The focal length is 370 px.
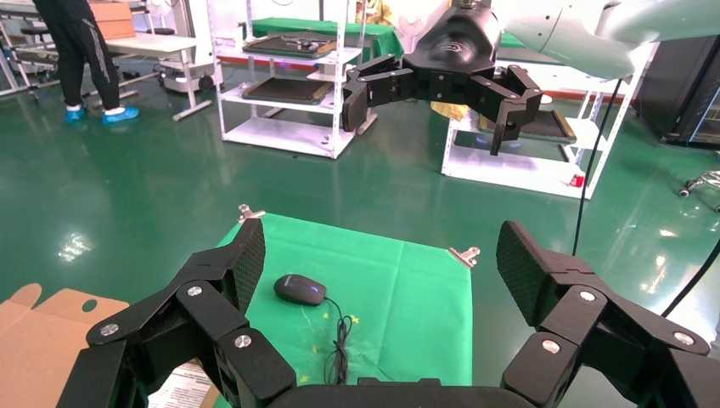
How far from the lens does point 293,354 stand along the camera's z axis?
2.094 ft

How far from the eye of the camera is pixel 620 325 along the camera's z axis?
0.099 m

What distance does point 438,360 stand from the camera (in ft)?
2.123

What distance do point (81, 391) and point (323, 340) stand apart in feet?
2.049

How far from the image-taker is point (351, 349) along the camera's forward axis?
25.82 inches

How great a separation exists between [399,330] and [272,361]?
2.145ft

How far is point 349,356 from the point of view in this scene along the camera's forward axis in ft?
2.109

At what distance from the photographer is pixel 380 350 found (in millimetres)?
657

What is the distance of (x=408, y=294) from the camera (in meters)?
0.772

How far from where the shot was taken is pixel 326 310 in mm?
723

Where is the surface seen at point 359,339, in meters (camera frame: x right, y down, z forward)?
(-0.002, 0.239, 0.673)

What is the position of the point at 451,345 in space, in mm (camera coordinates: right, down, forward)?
(165, 251, 675)

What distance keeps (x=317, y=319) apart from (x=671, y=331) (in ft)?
2.158

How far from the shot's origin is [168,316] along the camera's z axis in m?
0.103

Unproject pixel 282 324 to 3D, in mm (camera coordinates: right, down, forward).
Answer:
(-147, 216, 689)
